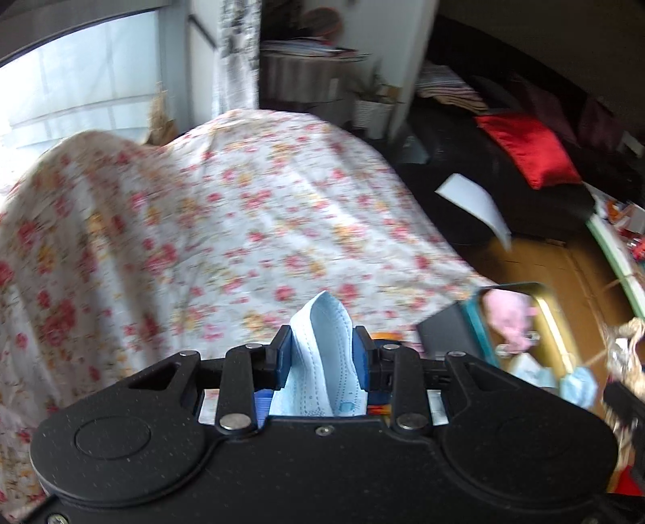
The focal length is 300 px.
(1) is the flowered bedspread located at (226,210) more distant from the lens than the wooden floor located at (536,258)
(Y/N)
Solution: N.
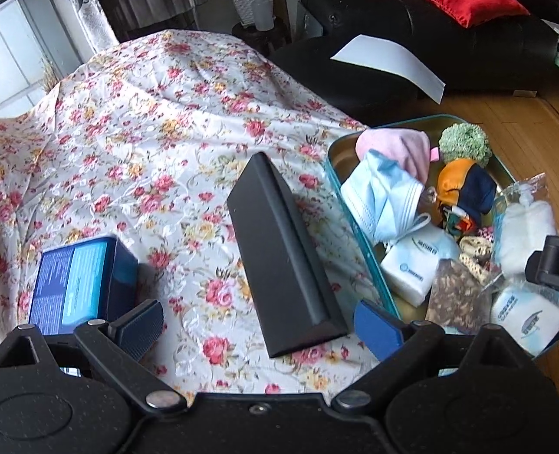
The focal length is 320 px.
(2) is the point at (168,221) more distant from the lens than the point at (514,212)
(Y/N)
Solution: Y.
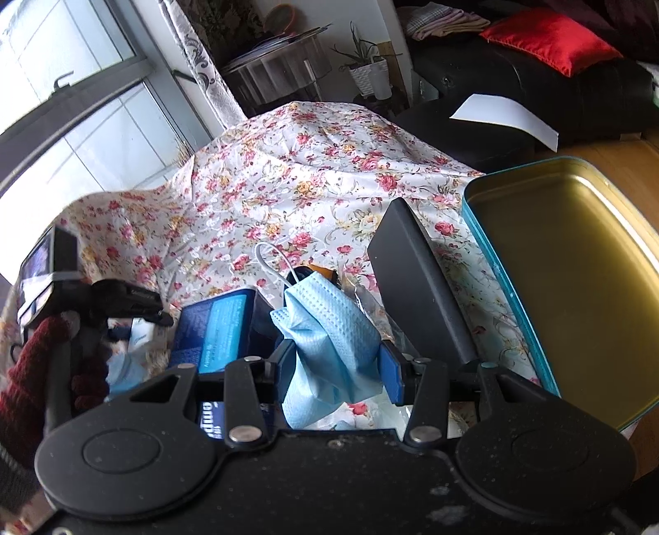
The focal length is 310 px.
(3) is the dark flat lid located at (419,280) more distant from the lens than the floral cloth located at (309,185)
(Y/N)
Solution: N.
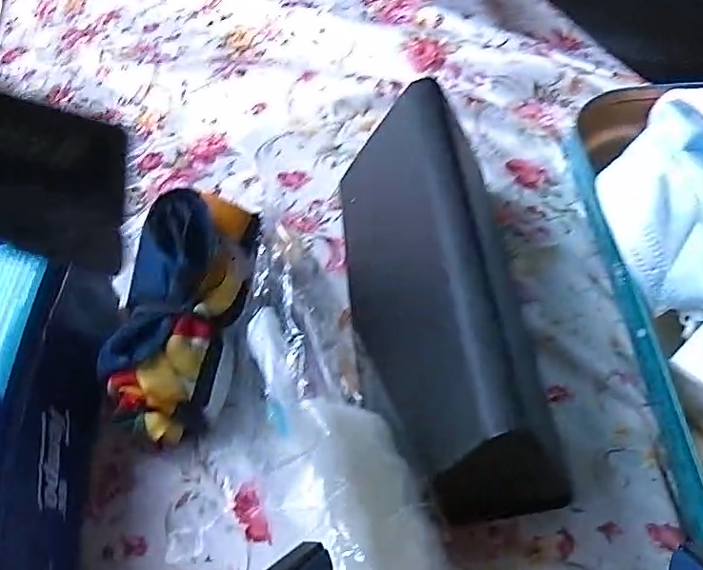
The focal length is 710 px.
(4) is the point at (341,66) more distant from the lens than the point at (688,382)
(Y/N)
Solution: Y.
